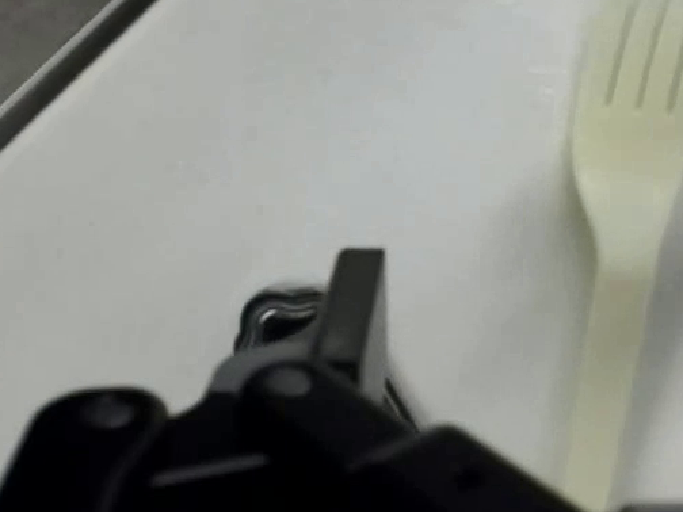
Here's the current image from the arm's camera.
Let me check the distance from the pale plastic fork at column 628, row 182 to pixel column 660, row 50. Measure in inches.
Just about 1 inch.
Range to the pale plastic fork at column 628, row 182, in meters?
The depth is 0.19 meters.
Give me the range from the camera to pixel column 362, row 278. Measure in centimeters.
Roughly 15 centimeters.
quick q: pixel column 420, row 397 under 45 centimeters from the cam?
yes
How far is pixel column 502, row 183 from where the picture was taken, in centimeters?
20 centimeters from the camera.
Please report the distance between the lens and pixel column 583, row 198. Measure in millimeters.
It's roughly 195 millimeters from the lens.
